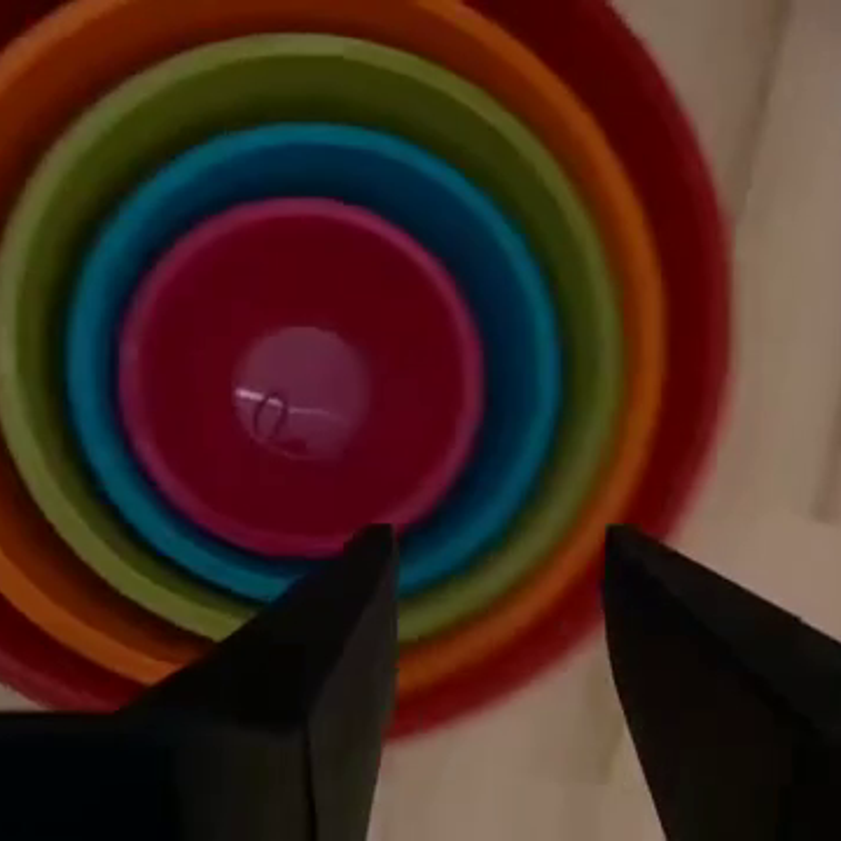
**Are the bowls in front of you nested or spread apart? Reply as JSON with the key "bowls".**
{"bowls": "nested"}

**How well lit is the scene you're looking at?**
The scene is dimly lit and looks quite dark.

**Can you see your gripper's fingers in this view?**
Yes, two dark gripper fingers are visible at the bottom of the view.

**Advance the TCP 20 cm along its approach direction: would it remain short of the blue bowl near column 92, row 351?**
No.

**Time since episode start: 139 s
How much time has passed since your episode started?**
139 seconds

